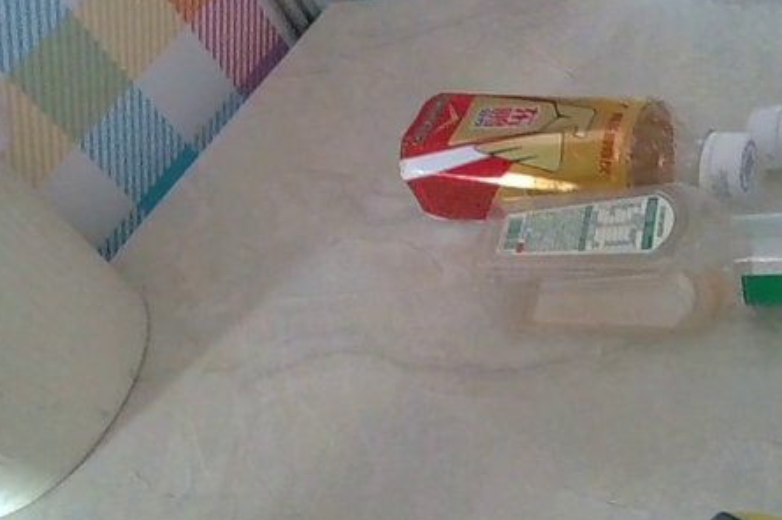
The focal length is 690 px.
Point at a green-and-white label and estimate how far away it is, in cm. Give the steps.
Location: (621, 225)
Endpoints: (500, 242), (674, 220)
Size in pixels = √((674 - 500)² + (242 - 220)²) = 175 px
True size ≈ 7.6 cm
Distance = focal length × true size / size in pixels = 690 × 7.6 / 175 = 30.0 cm
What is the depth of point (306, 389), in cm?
41.9
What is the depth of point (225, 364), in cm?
47.1
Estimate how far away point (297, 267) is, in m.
0.495
